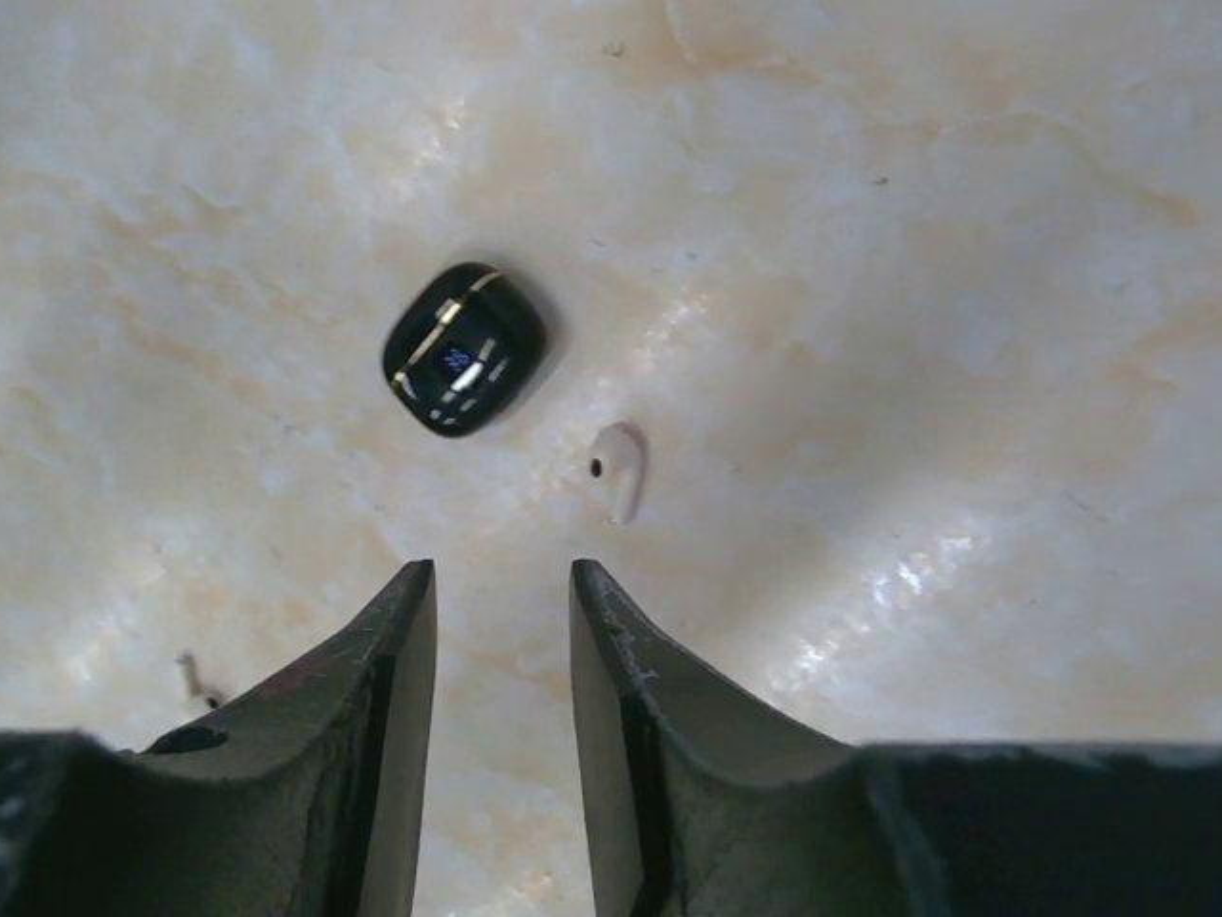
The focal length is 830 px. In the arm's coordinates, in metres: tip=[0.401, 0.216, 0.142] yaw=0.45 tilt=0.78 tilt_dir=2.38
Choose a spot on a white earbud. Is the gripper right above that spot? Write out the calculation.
White earbud: at (617, 449)
Going straight down, the gripper lands at: (636, 473)
Gap right in the picture ≈ -0.006 m
Gap up in the picture ≈ 0.008 m
Picture right, in the arm's axes = (cos(yaw), sin(yaw)) = (cos(0.45), sin(0.45)) = (0.900, 0.435)
Picture up, in the arm's axes = (-sin(yaw), cos(yaw)) = (-0.435, 0.900)
Move = gap right * picture right + gap up * picture up = -0.006 * (0.900, 0.435) + 0.008 * (-0.435, 0.900) = (-0.009, 0.005) m
Target = tip + move = (0.401, 0.216) + (-0.009, 0.005) = (0.392, 0.221) m
Distance to move = sqrt((-0.009)^2 + 0.005^2) = 0.010 m
Lined up (within 0.02 m)? 0.010 < 0.02, so yes
